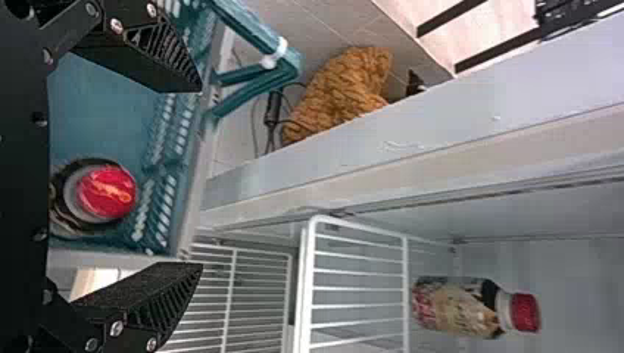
### What's the minimum gripper opening that fits around the red cap at (526, 308) in cm? Return JSON.
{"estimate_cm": 2.7}

### Depth to the bottle at (462, 305), please. Answer in cm. Return JSON.
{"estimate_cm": 34.9}

